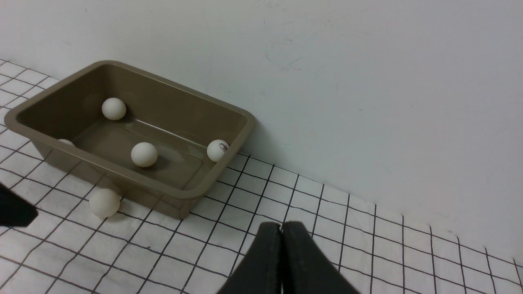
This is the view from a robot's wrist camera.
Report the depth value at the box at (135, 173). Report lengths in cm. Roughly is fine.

The depth is 48 cm.

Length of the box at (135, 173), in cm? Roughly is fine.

Estimated 30 cm.

